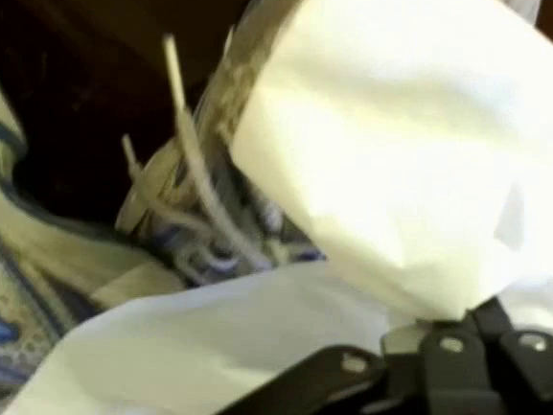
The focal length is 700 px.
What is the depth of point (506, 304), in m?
0.148
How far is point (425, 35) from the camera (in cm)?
14.4
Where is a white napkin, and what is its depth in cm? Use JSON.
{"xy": [416, 143], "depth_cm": 14.6}
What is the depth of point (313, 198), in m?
0.142
